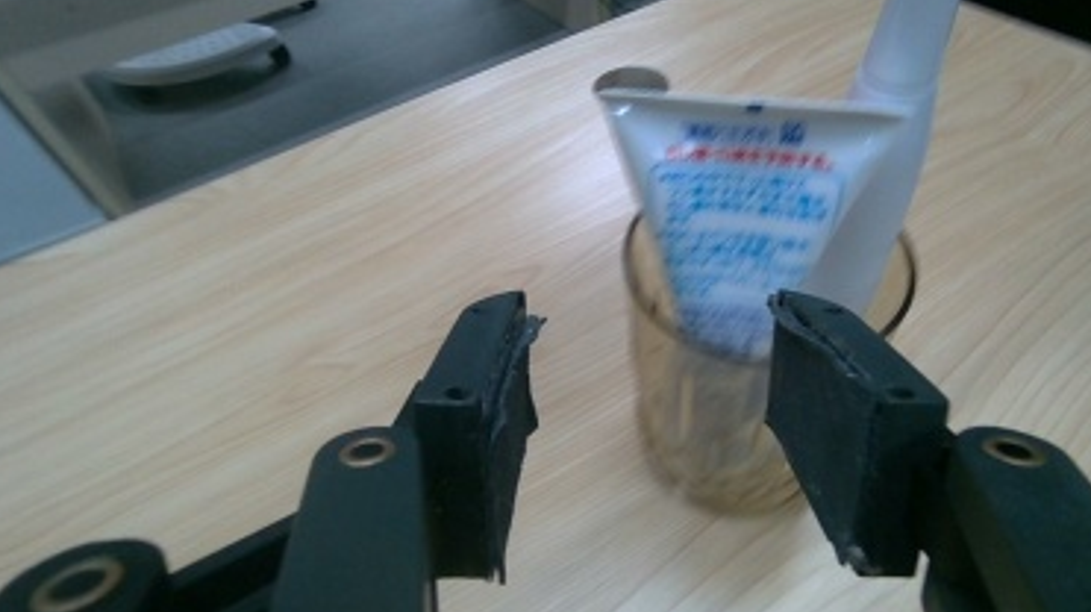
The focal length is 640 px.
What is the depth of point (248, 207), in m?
0.363
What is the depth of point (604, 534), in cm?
22.8
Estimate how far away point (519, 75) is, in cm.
43.4
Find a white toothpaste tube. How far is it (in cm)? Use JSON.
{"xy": [751, 169], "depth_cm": 15.8}
